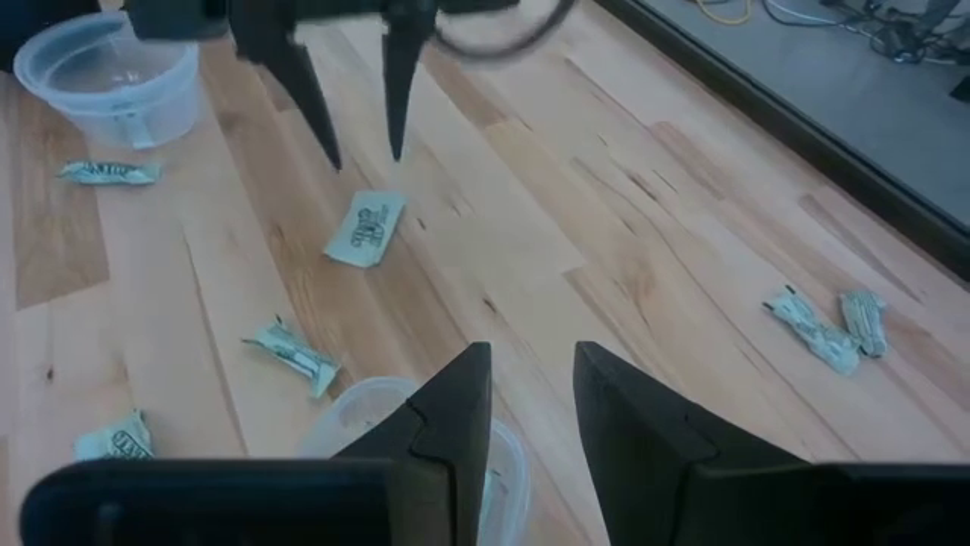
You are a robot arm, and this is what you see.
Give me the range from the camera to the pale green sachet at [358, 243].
12.4 inches.
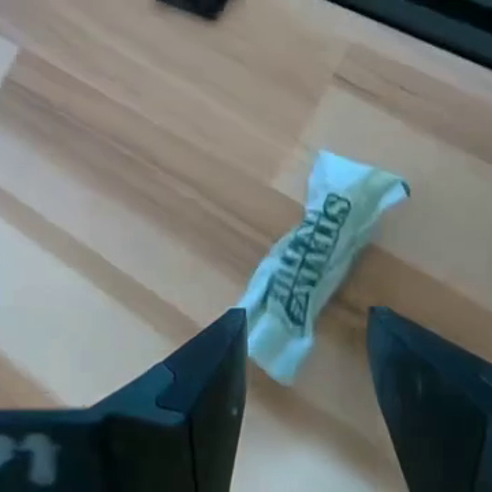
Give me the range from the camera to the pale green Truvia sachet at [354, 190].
4.3 inches.
